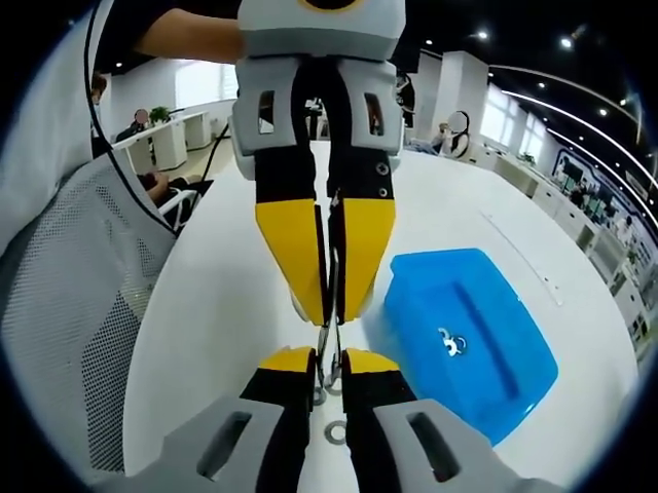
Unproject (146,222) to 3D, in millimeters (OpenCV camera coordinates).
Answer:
(-226, -36, 193)

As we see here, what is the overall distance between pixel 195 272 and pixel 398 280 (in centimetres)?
20.5

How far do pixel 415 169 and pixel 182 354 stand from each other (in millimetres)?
648

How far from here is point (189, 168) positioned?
2434 millimetres

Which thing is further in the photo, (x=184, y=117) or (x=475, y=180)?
(x=184, y=117)

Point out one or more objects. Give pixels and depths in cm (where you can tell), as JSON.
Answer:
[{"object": "washer", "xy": [335, 430], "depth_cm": 11.2}, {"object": "container", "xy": [505, 381]}]

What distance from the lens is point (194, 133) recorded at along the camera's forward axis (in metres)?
2.933

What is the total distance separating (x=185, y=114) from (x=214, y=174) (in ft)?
8.479

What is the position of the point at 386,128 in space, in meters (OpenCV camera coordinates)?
(0.023, -0.052, 0.080)

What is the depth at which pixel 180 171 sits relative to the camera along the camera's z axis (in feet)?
7.835

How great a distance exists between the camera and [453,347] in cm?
16.0

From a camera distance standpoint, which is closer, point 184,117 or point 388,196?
point 388,196

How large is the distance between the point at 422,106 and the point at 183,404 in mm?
5080

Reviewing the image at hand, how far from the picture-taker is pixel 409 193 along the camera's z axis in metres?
0.416

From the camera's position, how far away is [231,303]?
18.3cm

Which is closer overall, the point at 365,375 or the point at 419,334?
the point at 365,375

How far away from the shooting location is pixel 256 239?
0.257 meters

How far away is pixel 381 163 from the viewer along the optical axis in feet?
0.259
